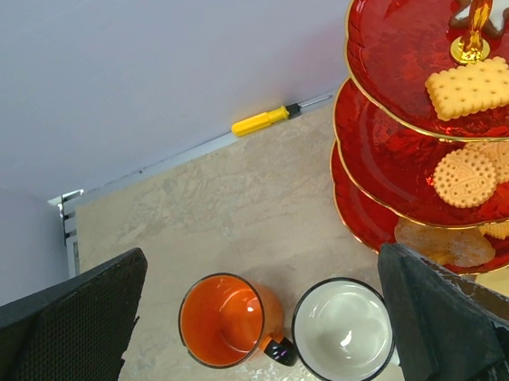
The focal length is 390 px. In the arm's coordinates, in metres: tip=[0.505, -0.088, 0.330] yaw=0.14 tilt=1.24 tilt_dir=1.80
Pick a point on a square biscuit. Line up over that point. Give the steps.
Square biscuit: at (473, 88)
Where the gripper would land: (347, 313)
Offset right in the image ≈ 0.102 m
Offset up in the image ≈ 0.106 m
Image right, in the arm's axes = (cos(yaw), sin(yaw)) = (cos(0.14), sin(0.14)) = (0.990, 0.140)
Image up, in the arm's axes = (-sin(yaw), cos(yaw)) = (-0.140, 0.990)
Move = offset right · image right + offset up · image up = 0.102 · (0.990, 0.140) + 0.106 · (-0.140, 0.990) = (0.086, 0.119) m
Goal = tip + move = (0.505, -0.088) + (0.086, 0.119) = (0.591, 0.031) m
Length of the move = √(0.086² + 0.119²) = 0.147 m
Lined up already (within 0.02 m)? 0.147 ≥ 0.02, so no
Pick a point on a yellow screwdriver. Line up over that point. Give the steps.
Yellow screwdriver: at (244, 128)
Where the gripper would land: (347, 313)
Offset right in the image ≈ -0.131 m
Offset up in the image ≈ 0.249 m
Image right, in the arm's axes = (cos(yaw), sin(yaw)) = (cos(0.14), sin(0.14)) = (0.990, 0.140)
Image up, in the arm's axes = (-sin(yaw), cos(yaw)) = (-0.140, 0.990)
Move = offset right · image right + offset up · image up = -0.131 · (0.990, 0.140) + 0.249 · (-0.140, 0.990) = (-0.165, 0.228) m
Goal = tip + move = (0.505, -0.088) + (-0.165, 0.228) = (0.340, 0.140) m
Length of the move = √((-0.165)² + 0.228²) = 0.281 m
Lined up already (within 0.02 m)? 0.281 ≥ 0.02, so no
